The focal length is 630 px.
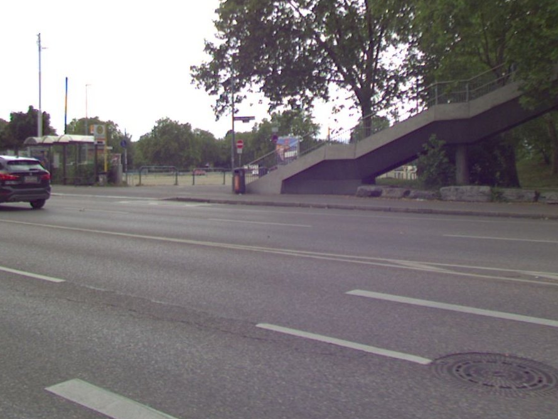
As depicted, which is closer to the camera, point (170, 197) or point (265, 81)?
point (170, 197)

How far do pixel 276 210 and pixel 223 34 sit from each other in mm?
11922

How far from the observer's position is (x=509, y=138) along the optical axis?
33.6 m

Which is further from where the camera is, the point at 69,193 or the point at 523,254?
the point at 69,193

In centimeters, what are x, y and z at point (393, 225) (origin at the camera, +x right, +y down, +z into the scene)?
(258, 33, 1452)

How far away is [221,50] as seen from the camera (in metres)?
30.3

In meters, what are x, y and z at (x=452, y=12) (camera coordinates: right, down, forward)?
(4.54, -5.00, 16.28)

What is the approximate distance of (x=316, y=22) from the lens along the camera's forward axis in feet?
101

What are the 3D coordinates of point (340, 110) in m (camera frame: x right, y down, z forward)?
(3.10, -4.86, 31.72)

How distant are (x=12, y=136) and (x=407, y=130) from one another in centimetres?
2626

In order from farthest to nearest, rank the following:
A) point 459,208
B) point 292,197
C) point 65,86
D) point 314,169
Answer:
point 65,86 > point 314,169 > point 292,197 > point 459,208

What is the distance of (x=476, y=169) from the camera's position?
102 ft

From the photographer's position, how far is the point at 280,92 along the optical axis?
30.1m

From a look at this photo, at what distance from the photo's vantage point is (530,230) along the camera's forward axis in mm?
13388

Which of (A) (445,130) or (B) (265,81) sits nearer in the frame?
(A) (445,130)

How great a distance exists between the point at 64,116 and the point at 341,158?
21068 millimetres

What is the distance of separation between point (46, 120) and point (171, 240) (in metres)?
32.0

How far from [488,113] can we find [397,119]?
5761mm

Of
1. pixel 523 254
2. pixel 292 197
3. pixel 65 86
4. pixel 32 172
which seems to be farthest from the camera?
pixel 65 86

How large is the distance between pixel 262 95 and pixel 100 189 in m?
10.7

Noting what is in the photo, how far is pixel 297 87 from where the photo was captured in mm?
36837

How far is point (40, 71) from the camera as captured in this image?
36.9m

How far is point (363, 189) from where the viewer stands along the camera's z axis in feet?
79.7
